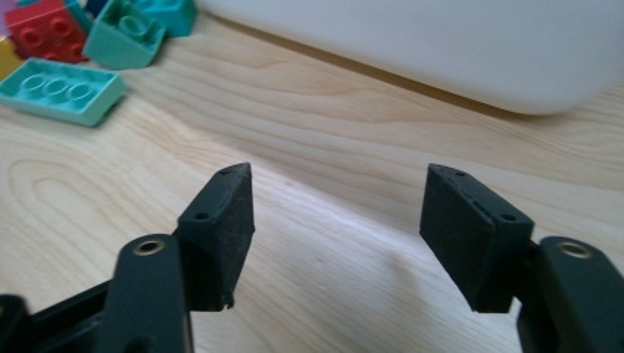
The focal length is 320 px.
<question>Tell me the distance between the camera and the red brick near (46, 28). (in cm) Leave out the unit.</question>
<answer>18.4</answer>
<question>Say whether the point at (172, 216) sits closer to the lens than the flat teal brick near (59, 90) does. Answer yes or no.</question>
<answer>Yes.</answer>
<question>what is distance of the green sloped brick near (125, 34) to the camera
(in cm) Leave out the unit.</question>
<answer>18.7</answer>
<question>Is it the point at (389, 206) or the point at (234, 69) that's closer to the camera?</question>
<answer>point at (389, 206)</answer>
<question>What's the range from the camera to the point at (564, 199) in cm? Leave out the unit.</question>
<answer>12.9</answer>
